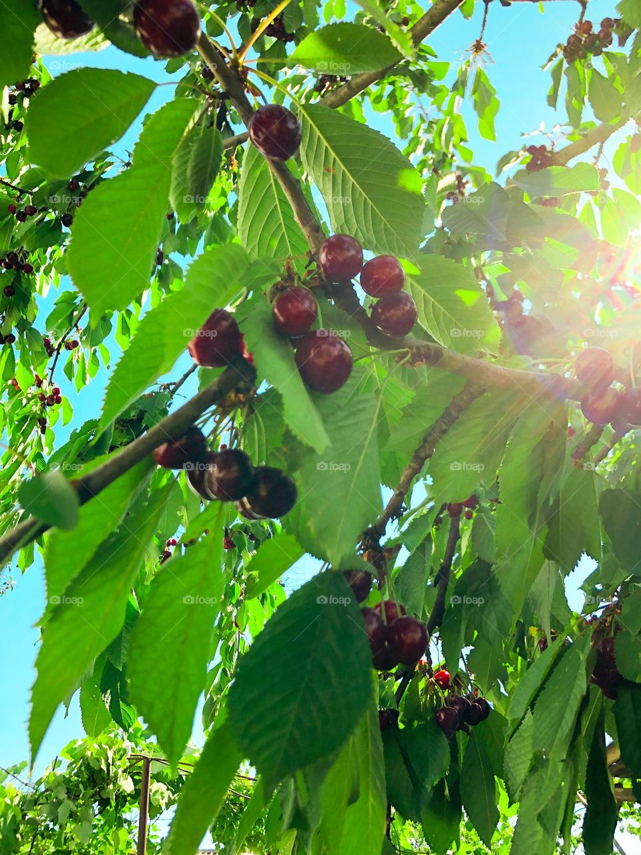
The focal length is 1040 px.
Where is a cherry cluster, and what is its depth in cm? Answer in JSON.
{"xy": [229, 476], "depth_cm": 39.8}
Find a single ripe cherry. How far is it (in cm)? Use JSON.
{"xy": [323, 361], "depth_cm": 38.8}
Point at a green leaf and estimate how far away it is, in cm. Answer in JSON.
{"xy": [91, 614], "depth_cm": 35.0}
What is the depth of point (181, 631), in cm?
36.6
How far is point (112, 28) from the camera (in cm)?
37.6
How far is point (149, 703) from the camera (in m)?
0.35
